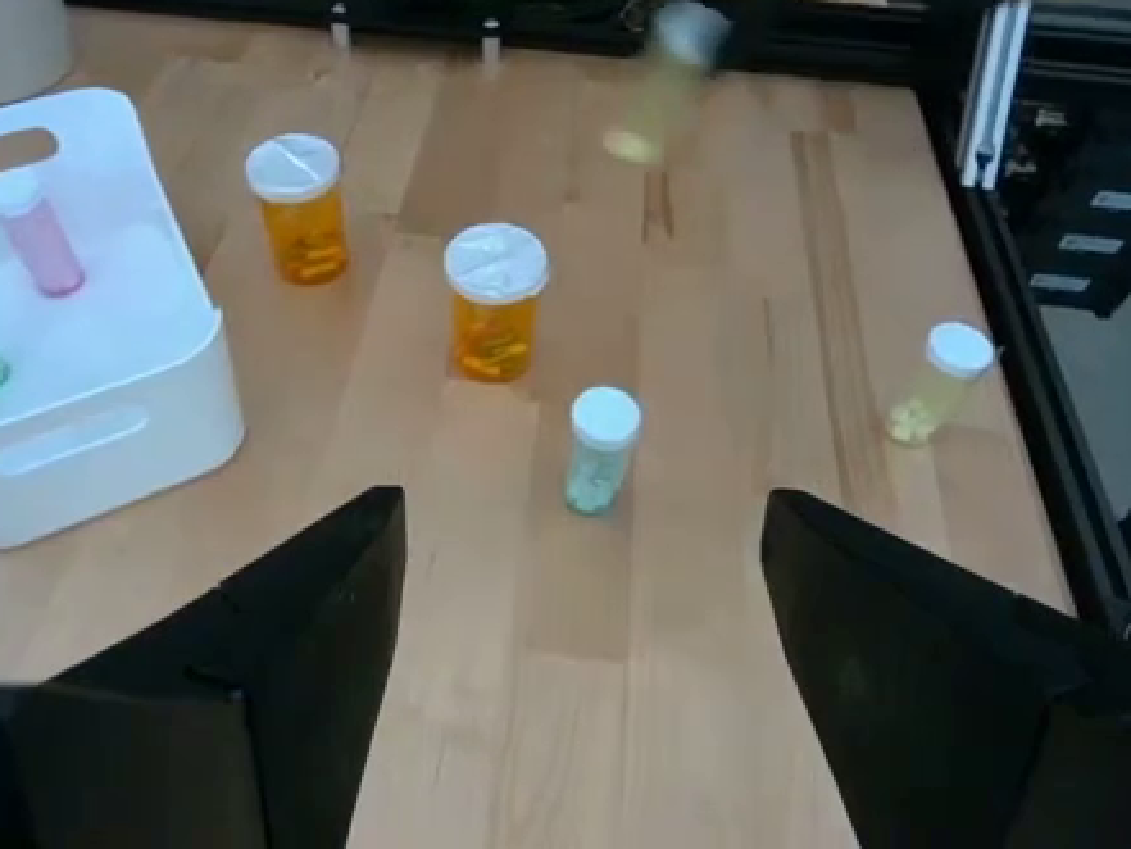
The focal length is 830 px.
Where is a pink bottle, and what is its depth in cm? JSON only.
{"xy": [14, 193], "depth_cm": 38.5}
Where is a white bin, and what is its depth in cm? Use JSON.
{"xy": [108, 421], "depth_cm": 31.2}
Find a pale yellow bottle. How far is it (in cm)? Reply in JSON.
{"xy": [957, 347], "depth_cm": 35.4}
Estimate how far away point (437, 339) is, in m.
0.426
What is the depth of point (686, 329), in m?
0.438
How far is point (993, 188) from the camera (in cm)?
52.5
